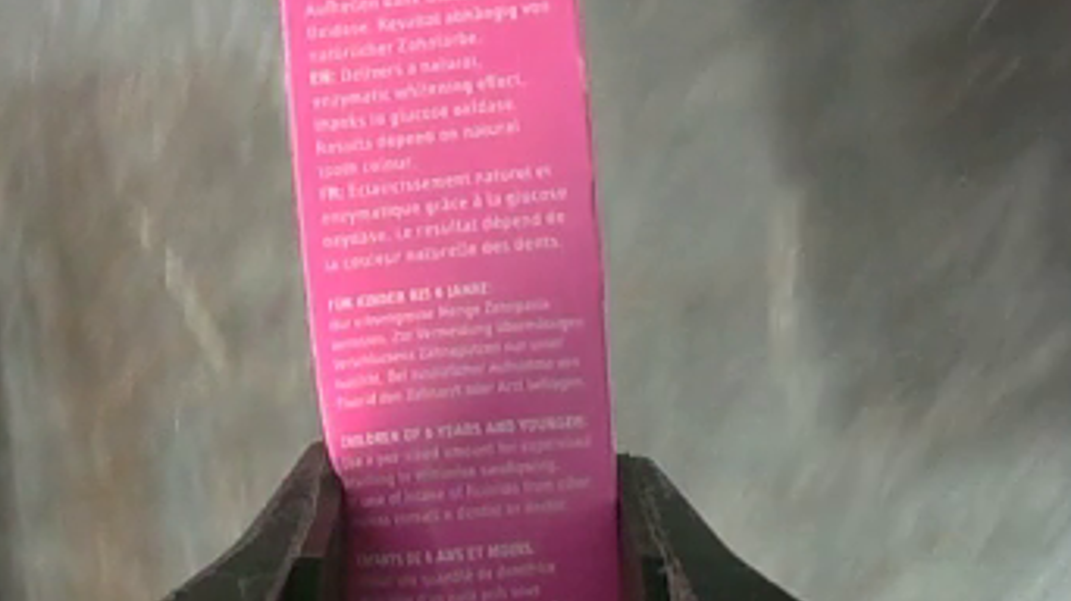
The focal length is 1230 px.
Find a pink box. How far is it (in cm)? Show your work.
Position in the image: (430, 7)
Endpoints: (295, 164), (591, 137)
Apparent size = √((591 − 295)² + (164 − 137)²) = 297 px
Physical size ≈ 3.1 cm
Depth = focal length × physical size / apparent size = 1230 × 3.1 / 297 = 12.8 cm
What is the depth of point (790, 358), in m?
0.195
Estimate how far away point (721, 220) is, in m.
0.202
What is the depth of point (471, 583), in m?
0.127
